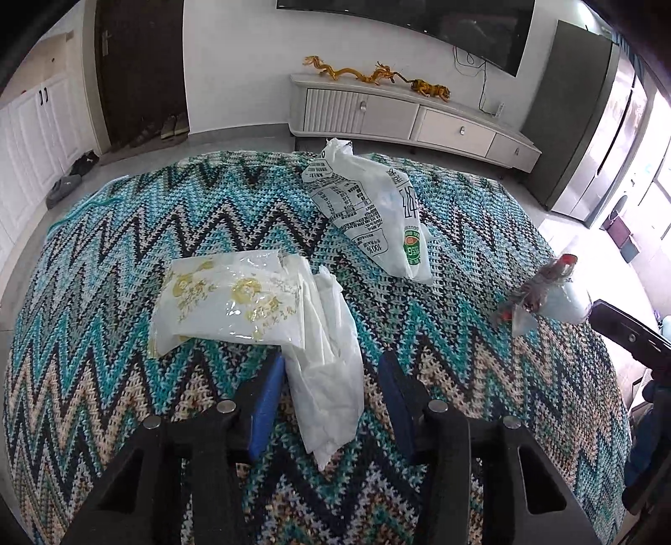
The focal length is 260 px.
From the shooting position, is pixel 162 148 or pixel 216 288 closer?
pixel 216 288

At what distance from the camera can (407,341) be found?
0.14m

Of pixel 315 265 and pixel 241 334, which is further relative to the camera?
pixel 315 265

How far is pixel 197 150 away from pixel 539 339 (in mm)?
1633

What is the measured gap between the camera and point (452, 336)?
0.15 meters

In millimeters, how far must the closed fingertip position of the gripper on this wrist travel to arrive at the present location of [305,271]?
49

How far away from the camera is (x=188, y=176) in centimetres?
20.9

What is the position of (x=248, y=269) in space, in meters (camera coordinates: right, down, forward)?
(-0.041, -0.011, 0.125)

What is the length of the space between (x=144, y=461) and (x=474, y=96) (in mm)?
2049

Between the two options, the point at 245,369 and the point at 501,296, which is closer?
the point at 245,369

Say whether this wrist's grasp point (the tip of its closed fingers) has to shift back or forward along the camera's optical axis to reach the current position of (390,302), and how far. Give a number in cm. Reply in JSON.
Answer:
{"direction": "forward", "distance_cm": 2.8}

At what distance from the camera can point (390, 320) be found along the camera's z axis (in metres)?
0.15

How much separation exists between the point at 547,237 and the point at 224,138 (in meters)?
2.07

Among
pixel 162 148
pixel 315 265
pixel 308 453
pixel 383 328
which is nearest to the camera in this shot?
pixel 308 453

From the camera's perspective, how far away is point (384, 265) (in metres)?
0.17

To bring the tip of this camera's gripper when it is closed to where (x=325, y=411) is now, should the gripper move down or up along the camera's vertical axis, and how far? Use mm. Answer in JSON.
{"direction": "down", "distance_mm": 18}

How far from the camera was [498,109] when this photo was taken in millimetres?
1225

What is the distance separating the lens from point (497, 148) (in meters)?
1.25

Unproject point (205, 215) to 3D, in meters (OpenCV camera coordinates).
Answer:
(-0.100, -0.061, 0.182)

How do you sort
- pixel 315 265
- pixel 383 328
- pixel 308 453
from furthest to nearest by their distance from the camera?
pixel 315 265
pixel 383 328
pixel 308 453

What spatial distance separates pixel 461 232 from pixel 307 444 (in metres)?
0.21

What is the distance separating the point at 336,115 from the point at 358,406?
1.27 m

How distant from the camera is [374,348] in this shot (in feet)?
0.46

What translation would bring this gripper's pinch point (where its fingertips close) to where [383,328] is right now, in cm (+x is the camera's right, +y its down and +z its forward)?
(3.1, -1.3, 1.7)

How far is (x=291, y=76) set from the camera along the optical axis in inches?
36.60

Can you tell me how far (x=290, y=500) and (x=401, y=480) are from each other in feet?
0.18

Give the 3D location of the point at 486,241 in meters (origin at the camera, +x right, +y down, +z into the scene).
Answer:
(0.148, -0.048, 0.211)
